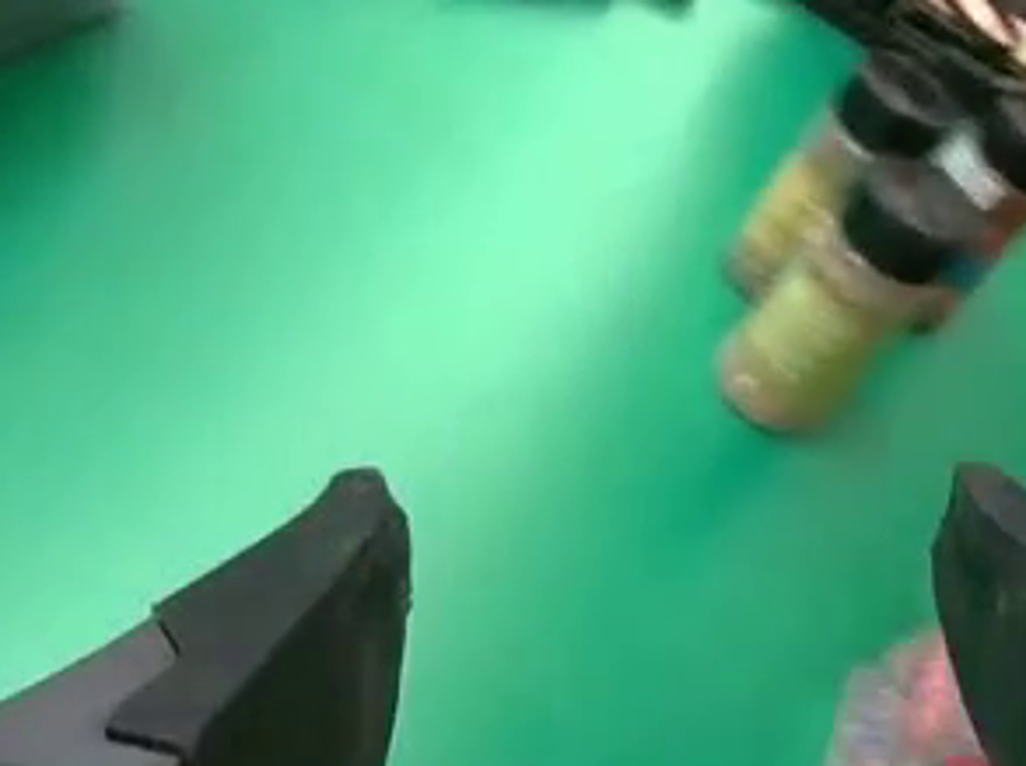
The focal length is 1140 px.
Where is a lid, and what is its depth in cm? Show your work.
Pixel: (915, 229)
Edges: (865, 177), (952, 264)
Size in the image = √((952 − 865)² + (264 − 177)²) = 123 px
Physical size ≈ 3.9 cm
Depth = focal length × physical size / size in the image = 1140 × 3.9 / 123 = 36.1 cm
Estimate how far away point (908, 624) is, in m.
0.394
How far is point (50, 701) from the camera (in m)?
0.063
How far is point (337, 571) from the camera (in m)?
0.081
